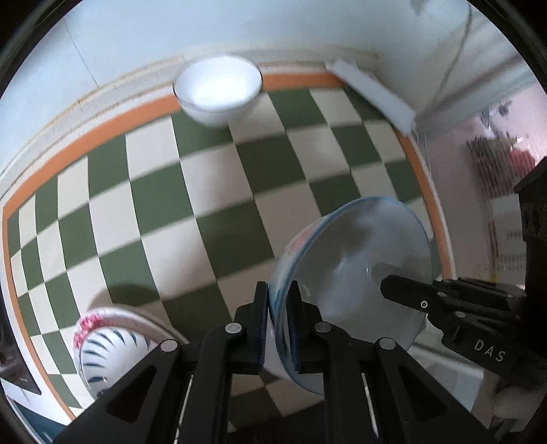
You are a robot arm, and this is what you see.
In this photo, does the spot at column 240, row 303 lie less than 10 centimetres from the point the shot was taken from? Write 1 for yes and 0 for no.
0
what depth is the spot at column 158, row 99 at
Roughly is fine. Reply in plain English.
Roughly 24 centimetres.
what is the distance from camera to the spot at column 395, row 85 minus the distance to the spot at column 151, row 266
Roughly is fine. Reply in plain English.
Around 13 centimetres, I think.
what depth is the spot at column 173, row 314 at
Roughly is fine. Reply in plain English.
Around 22 centimetres.
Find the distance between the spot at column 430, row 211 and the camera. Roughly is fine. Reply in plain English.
I'd estimate 33 centimetres.
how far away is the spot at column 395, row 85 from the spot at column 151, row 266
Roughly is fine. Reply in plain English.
Roughly 61 centimetres.
